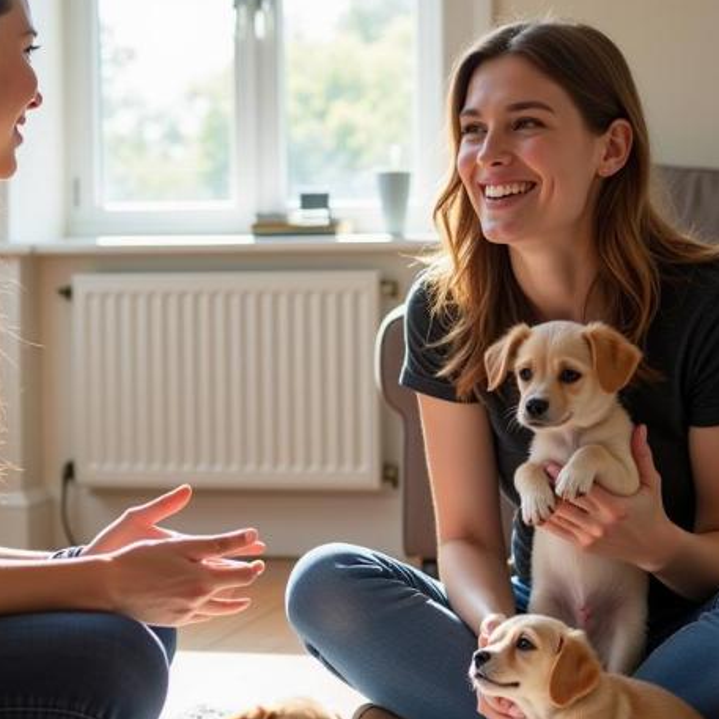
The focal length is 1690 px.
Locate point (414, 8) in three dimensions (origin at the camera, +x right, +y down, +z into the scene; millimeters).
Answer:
(156, -997, 4840)

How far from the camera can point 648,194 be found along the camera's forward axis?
2190mm

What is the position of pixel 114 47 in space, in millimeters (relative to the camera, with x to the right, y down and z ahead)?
(-730, -926, 5020)

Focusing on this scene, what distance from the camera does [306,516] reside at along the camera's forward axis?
4.67 metres

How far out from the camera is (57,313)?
4.78m

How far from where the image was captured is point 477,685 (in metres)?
1.86

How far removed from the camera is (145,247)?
464 cm

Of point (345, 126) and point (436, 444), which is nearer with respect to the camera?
point (436, 444)

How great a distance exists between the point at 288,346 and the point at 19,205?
2.80ft

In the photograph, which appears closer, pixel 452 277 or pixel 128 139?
pixel 452 277

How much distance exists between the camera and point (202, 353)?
4.63 m

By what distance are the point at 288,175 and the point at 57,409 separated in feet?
3.13

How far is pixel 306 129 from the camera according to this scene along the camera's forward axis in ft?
16.1

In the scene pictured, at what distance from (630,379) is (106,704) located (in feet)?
2.44

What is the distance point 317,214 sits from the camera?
465cm

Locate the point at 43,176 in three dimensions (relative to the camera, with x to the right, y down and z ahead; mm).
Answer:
(-908, -524, 4837)

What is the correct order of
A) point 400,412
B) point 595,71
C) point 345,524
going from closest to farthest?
point 595,71 < point 400,412 < point 345,524

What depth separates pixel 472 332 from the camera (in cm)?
222

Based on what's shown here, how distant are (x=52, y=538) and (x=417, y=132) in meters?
1.55

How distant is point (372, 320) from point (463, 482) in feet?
7.52

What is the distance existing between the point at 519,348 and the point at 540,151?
0.24m

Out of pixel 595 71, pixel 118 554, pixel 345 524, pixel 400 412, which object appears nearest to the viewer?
pixel 118 554

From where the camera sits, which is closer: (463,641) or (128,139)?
(463,641)
